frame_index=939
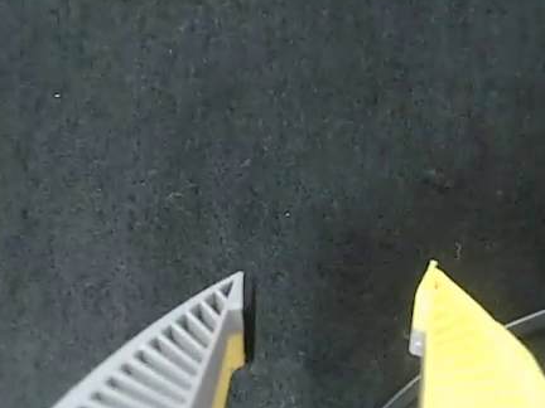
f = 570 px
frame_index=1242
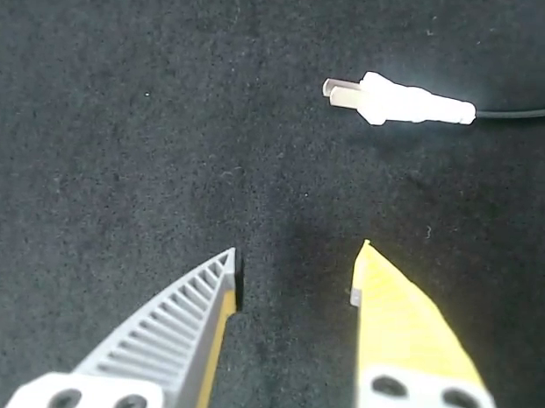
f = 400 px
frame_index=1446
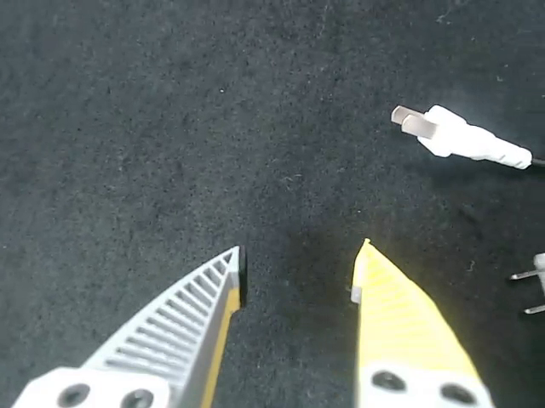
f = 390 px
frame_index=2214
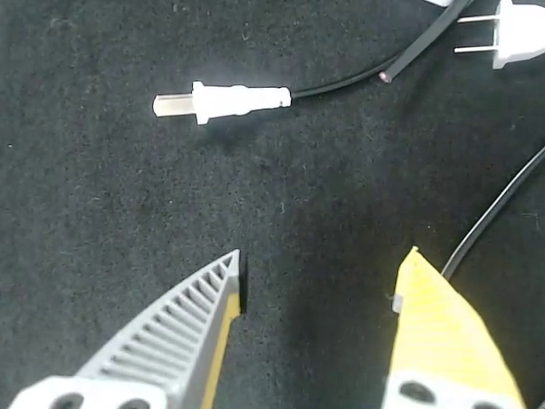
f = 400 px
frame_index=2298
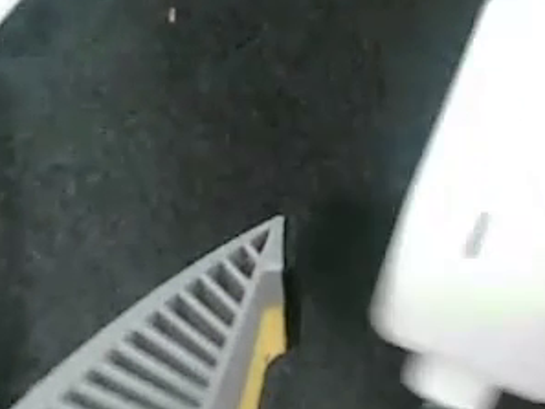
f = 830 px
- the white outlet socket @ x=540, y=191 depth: 10.9 centimeters
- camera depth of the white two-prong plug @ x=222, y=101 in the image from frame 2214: 16.0 centimeters
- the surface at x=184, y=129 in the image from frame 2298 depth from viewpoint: 13.3 centimeters
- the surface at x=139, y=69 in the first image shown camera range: 16.4 centimeters
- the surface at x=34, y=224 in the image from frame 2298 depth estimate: 14.0 centimeters
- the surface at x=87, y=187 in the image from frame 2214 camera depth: 16.9 centimeters
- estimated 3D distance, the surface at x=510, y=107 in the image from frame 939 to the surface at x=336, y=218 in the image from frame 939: 5.5 centimeters
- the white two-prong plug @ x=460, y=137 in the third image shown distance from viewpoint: 14.3 centimeters
